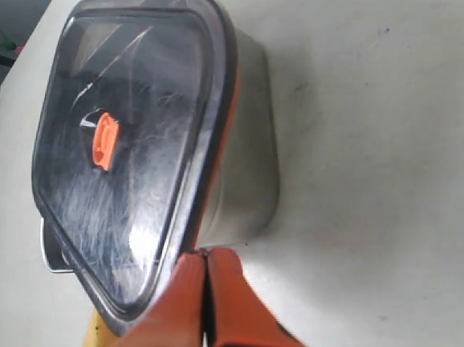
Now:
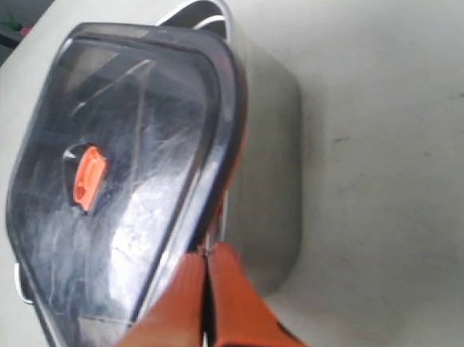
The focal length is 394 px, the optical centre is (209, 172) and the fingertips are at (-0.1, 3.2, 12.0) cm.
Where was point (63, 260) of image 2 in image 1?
[91, 215]
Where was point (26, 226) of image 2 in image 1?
[53, 194]
